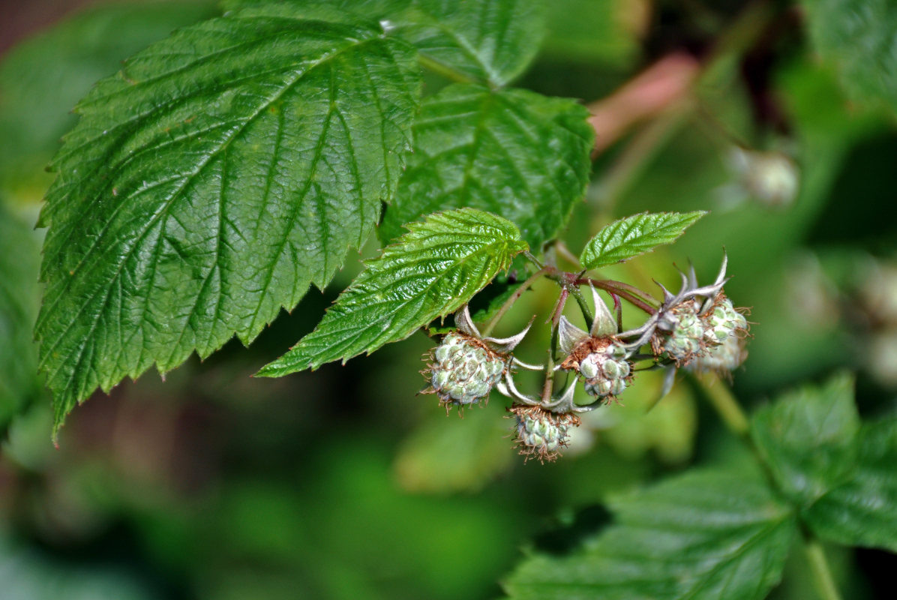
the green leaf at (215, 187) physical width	4.1 centimetres
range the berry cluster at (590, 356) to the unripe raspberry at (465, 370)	1.7 centimetres
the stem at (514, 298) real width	0.1 centimetres
